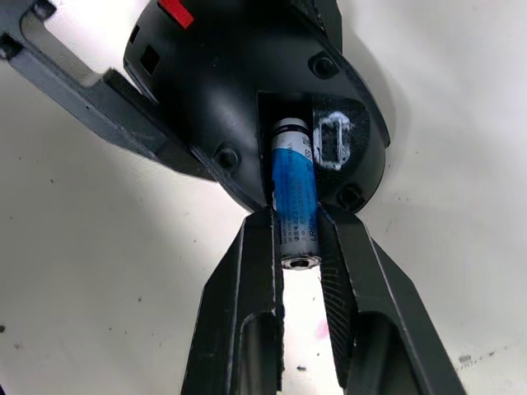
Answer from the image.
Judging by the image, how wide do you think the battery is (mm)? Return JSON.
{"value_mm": 13}
